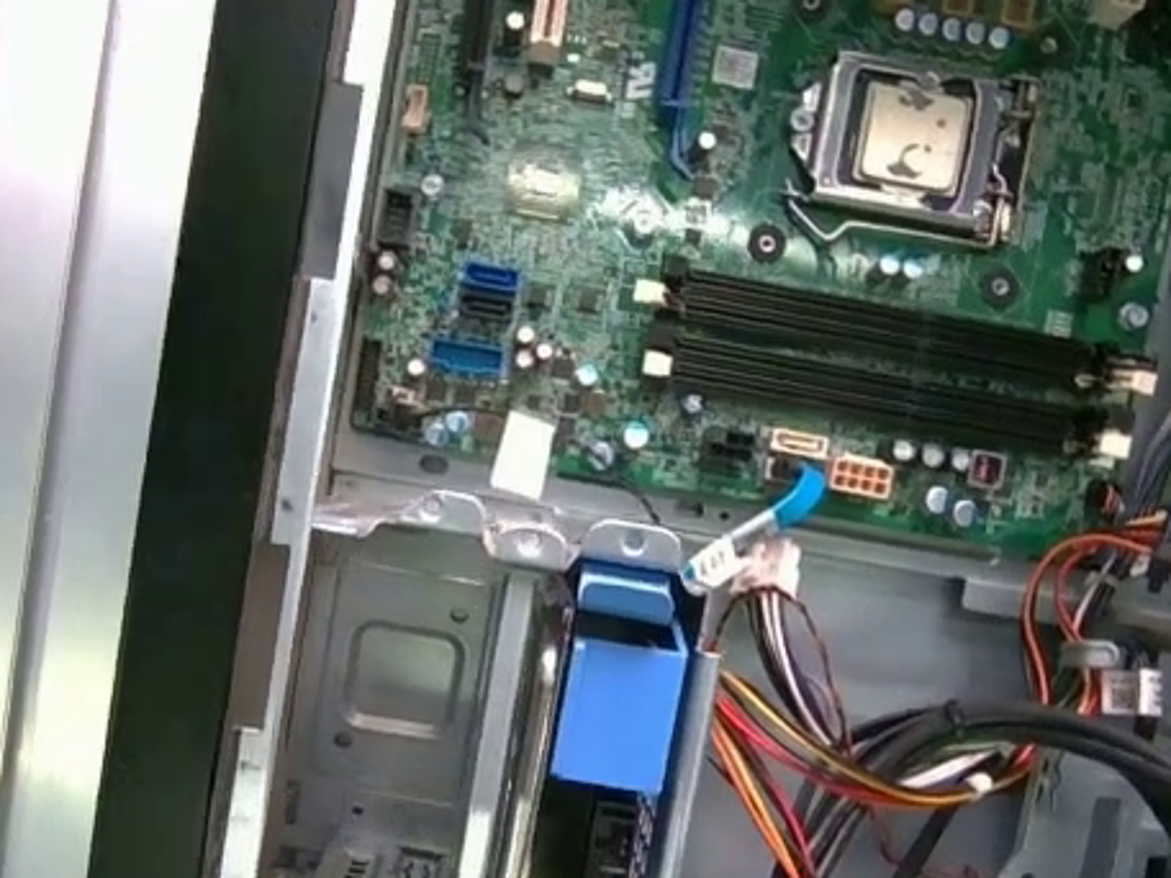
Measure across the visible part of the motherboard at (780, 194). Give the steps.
True span ≈ 25.3 cm
Edge pixels: (386, 141), (1169, 248)
Span in pixels = sqrt((1169 - 386)^2 + (248 - 141)^2) = 790 px
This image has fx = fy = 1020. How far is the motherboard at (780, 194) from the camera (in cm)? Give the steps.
Distance from the camera = focal length * true span / span in pixels = 1020 * 25.3 / 790 = 32.7 cm
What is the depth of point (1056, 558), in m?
0.326
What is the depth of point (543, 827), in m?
0.193
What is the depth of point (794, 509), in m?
0.281
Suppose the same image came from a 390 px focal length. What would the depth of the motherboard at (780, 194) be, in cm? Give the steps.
Distance from the camera = focal length * true span / span in pixels = 390 * 25.3 / 790 = 12.5 cm
